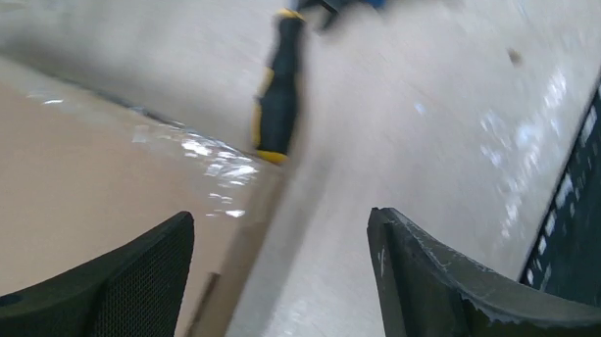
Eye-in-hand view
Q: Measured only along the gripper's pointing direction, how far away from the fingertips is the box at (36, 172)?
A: 69 millimeters.
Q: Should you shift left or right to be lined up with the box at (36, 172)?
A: Left.
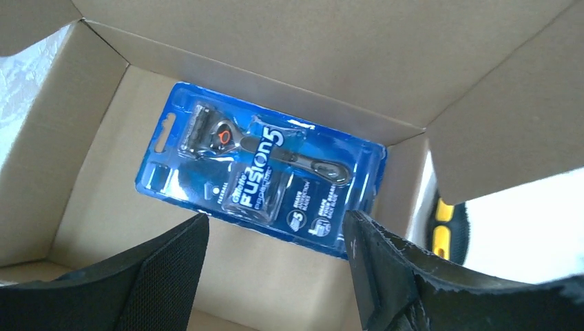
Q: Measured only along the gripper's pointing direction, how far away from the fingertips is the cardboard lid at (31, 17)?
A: 102 millimeters.
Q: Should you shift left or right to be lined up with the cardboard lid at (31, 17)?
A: Left.
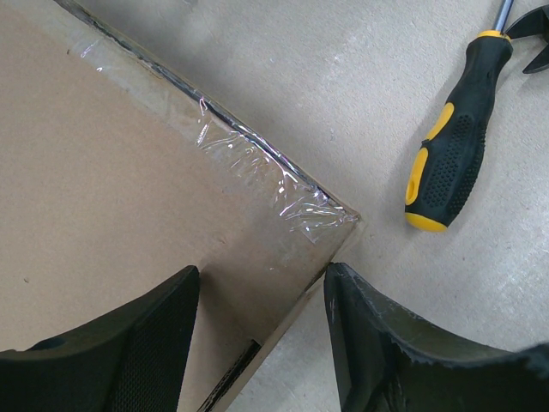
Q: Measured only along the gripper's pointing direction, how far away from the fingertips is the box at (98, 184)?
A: 35 millimeters.
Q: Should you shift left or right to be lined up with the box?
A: Left.
